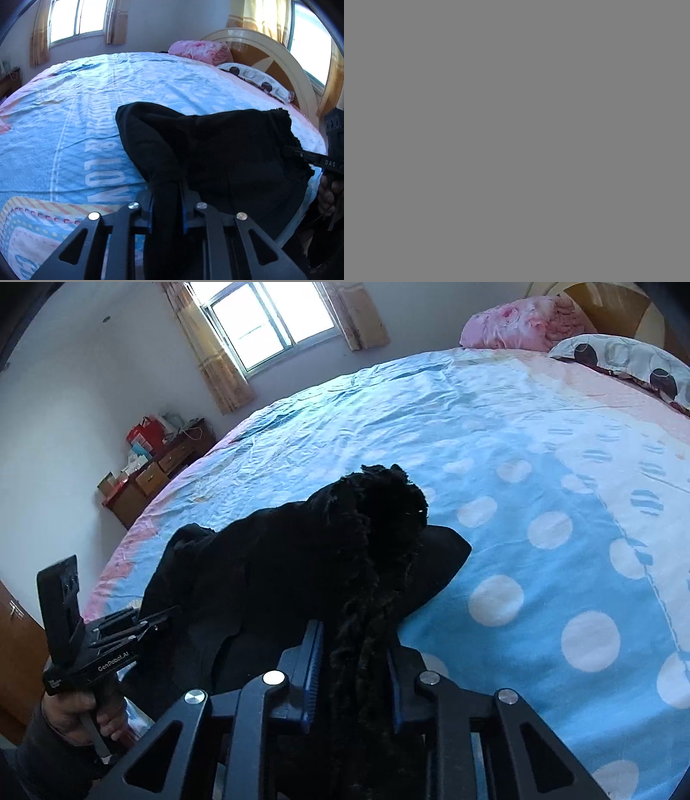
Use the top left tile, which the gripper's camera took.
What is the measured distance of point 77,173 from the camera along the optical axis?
125 millimetres

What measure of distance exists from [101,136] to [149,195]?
0.131 meters

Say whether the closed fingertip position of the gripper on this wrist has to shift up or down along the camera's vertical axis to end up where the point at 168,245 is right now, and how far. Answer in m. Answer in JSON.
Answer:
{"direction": "down", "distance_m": 0.029}

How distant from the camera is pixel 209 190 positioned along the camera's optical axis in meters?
0.121

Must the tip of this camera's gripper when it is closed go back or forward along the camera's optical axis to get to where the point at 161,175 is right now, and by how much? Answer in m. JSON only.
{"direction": "back", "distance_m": 0.034}

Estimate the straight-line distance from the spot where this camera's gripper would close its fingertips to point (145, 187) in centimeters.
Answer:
2.7

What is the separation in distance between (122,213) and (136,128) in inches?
3.02

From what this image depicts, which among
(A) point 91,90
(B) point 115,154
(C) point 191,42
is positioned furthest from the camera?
(C) point 191,42

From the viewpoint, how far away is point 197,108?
0.268 metres

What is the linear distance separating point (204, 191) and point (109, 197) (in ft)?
0.316

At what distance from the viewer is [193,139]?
132 millimetres

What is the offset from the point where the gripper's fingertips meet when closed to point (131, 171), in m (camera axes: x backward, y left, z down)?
(-0.015, 0.042, -0.006)

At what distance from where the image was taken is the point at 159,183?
93 mm

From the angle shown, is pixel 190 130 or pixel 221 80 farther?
pixel 221 80

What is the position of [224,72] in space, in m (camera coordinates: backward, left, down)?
(-0.780, -0.414, -0.541)

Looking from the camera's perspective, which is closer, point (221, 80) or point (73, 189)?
point (73, 189)

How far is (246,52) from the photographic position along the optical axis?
2.969 ft

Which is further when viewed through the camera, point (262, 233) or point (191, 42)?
point (191, 42)

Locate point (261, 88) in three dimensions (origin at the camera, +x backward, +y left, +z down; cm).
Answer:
(-65.2, -63.1, -39.4)

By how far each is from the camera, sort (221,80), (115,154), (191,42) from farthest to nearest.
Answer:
(191,42), (221,80), (115,154)

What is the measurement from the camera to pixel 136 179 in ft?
0.457

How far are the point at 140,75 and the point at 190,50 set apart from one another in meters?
0.967

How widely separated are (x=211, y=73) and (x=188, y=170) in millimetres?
689

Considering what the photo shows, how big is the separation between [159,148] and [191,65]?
787 millimetres

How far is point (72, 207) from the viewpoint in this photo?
9.8cm

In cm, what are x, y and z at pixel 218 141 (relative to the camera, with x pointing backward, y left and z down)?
(-13.7, -5.5, -0.6)

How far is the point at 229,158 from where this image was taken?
0.437 feet
